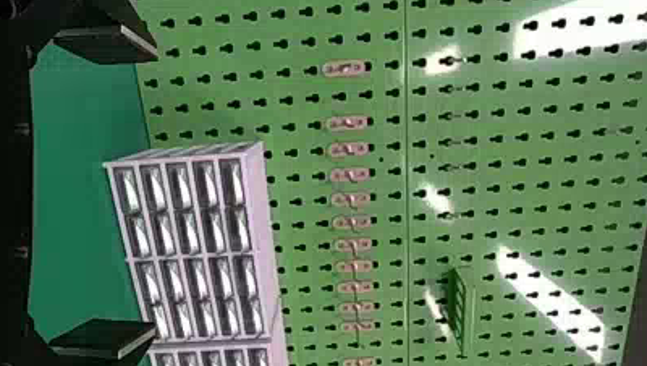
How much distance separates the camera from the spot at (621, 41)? The camera is 25 inches from the spot at (621, 41).
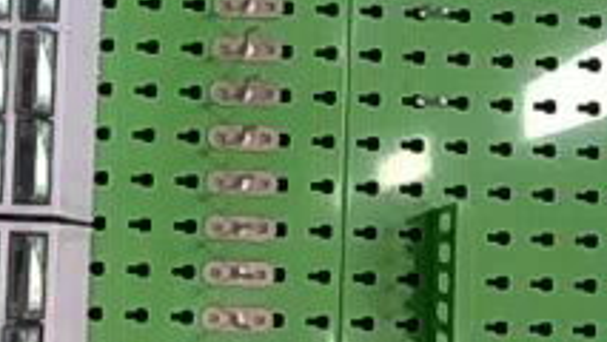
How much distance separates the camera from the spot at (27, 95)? The camera is 20 inches from the spot at (27, 95).
